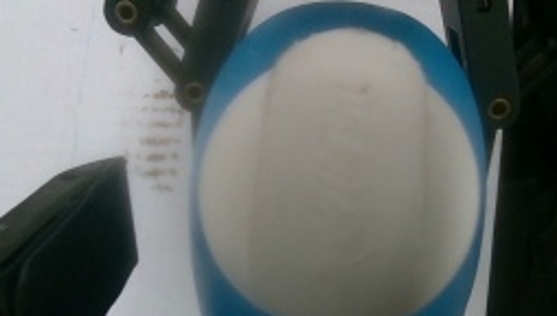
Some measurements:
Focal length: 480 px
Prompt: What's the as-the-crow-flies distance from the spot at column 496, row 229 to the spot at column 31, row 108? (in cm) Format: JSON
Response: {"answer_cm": 39.2}

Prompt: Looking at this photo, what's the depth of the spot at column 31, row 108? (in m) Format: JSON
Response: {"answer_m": 0.354}

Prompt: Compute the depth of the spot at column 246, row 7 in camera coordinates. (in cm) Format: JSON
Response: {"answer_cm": 9.0}

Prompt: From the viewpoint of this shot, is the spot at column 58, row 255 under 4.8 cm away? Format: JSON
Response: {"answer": false}

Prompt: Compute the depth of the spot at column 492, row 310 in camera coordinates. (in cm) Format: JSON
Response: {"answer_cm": 39.6}

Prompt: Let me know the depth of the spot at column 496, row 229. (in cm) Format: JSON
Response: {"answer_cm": 41.5}

